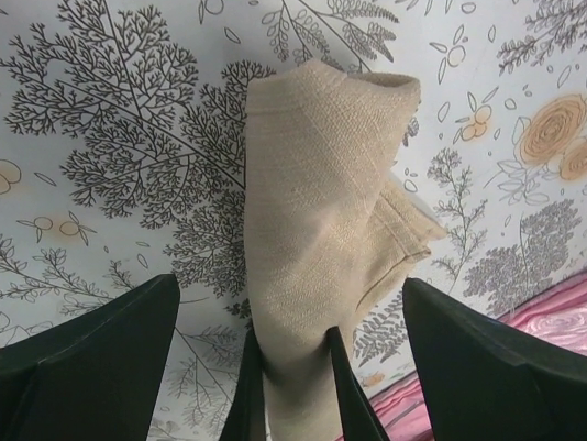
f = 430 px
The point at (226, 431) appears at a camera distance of 189 mm.
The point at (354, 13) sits 147 mm from the camera.
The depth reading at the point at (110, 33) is 127 mm.
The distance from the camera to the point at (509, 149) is 217 mm.
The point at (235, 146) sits 165 mm from the camera.
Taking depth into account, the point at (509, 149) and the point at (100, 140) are 188 mm apart.
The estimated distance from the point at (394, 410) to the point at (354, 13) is 328 mm.
